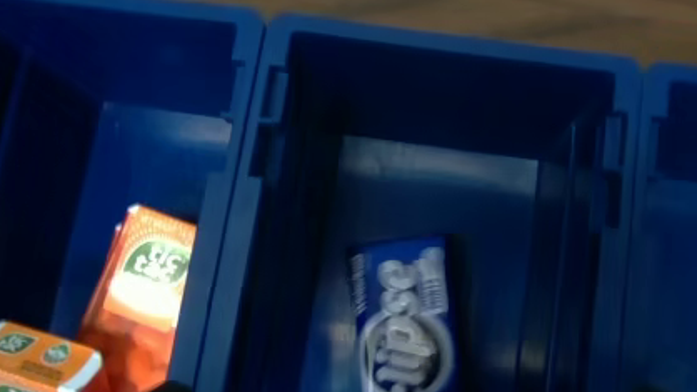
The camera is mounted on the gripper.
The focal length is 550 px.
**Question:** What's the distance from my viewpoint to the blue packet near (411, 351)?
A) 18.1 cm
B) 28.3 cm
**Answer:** A)

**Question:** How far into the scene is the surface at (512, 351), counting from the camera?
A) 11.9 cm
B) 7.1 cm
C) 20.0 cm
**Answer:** C)

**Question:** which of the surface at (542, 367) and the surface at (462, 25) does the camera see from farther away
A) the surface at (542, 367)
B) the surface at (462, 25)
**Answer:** B)

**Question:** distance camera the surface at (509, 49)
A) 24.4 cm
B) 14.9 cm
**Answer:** B)

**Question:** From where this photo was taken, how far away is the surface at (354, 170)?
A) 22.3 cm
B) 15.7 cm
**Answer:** A)

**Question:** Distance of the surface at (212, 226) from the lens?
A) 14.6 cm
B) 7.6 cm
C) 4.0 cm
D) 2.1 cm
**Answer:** A)

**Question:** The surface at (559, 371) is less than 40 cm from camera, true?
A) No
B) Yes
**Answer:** B)

